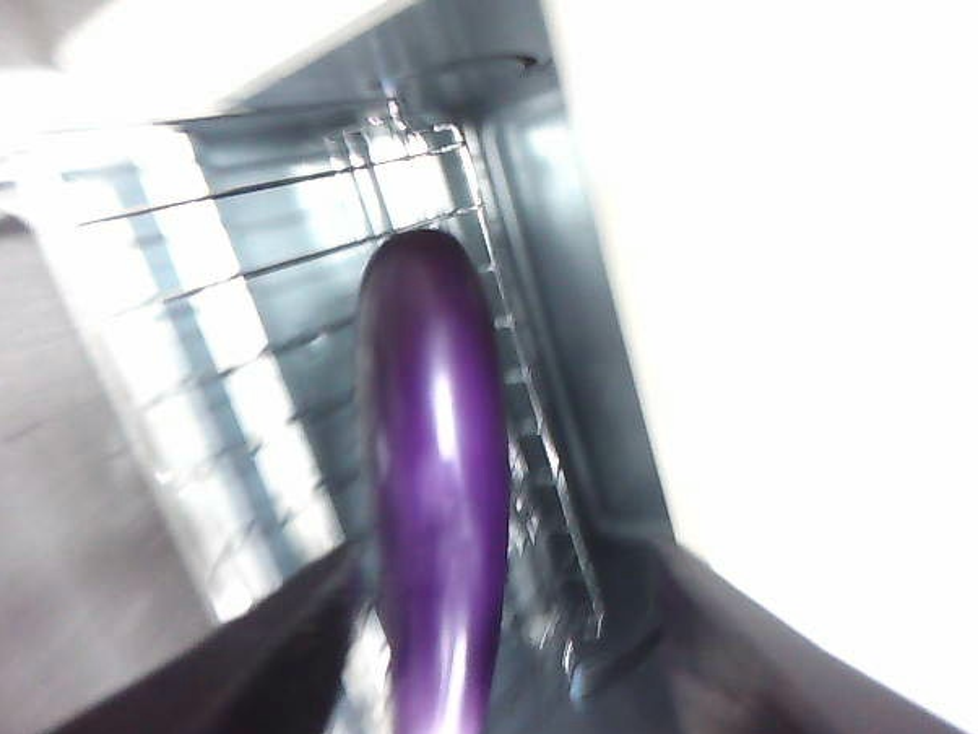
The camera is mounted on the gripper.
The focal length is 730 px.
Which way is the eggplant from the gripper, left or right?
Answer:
Hmm, left.
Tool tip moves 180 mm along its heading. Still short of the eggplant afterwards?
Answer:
No.
